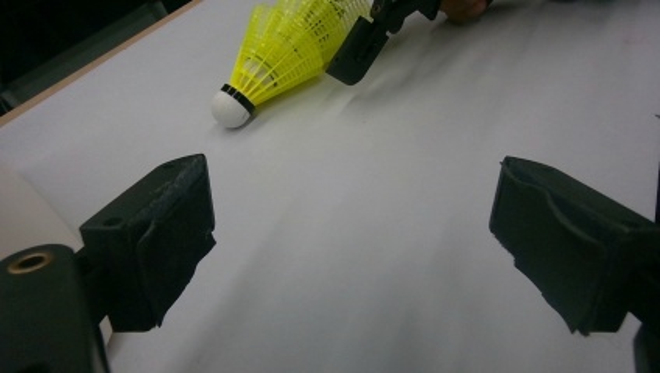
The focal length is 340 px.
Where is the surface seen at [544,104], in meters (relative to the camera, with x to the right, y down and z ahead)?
(0.123, -0.047, 0.193)

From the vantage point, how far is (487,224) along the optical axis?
15.0 cm

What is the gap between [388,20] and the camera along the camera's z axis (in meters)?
0.20

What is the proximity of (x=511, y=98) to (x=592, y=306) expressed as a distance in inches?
6.54

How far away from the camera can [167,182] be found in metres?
0.08

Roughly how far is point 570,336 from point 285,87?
216mm

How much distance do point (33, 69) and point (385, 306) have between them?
1849mm

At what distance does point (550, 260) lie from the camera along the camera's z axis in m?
0.08

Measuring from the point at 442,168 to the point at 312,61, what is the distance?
127mm

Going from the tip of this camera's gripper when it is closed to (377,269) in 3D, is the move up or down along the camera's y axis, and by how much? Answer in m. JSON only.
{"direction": "down", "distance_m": 0.041}

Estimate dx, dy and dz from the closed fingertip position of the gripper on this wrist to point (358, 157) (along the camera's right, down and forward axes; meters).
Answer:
(0.012, -0.012, 0.089)

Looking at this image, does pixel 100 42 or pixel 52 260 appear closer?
pixel 52 260

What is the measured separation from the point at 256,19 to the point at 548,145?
20.0 centimetres

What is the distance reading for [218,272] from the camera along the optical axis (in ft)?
0.54

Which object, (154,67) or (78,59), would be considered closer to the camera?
(154,67)

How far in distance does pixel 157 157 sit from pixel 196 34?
224mm

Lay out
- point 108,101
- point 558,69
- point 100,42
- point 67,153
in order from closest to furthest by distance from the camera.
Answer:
point 558,69 < point 67,153 < point 108,101 < point 100,42

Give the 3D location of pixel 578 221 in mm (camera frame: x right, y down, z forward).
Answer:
(51, 7, 69)

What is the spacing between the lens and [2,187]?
257mm

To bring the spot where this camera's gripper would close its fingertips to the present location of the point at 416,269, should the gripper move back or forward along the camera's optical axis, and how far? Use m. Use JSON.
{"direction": "forward", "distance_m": 0.036}

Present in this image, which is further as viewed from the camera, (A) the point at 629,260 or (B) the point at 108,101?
(B) the point at 108,101

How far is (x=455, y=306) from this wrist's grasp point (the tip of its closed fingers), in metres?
0.07

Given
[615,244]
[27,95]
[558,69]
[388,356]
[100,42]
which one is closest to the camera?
[615,244]

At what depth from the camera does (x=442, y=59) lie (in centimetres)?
24.7

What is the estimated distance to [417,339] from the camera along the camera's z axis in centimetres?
12.5

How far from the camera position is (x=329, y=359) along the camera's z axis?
5.01 inches

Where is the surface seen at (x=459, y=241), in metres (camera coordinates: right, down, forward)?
(0.057, 0.024, 0.148)
